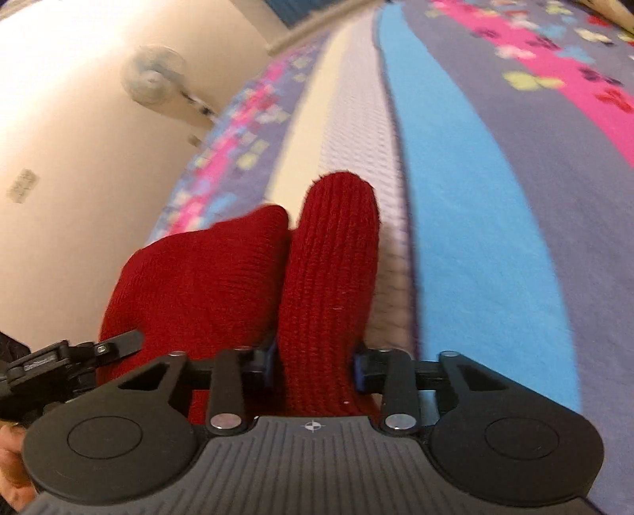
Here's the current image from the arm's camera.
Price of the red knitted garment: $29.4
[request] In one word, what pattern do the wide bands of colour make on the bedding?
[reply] Stripes
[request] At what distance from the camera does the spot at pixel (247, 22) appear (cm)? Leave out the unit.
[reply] 135.1
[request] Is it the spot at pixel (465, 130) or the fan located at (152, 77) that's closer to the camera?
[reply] spot at pixel (465, 130)
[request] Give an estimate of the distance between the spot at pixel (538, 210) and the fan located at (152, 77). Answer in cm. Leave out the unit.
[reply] 197.9
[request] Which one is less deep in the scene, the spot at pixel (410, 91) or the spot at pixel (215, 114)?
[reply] spot at pixel (410, 91)
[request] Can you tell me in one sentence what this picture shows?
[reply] A black gripper is holding a red ribbed knitted item over a colourful striped bed cover, with a pale wall and a fan in the background.
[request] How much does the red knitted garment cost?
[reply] The red knitted garment costs $29.4.
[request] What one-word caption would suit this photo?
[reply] Knitwear
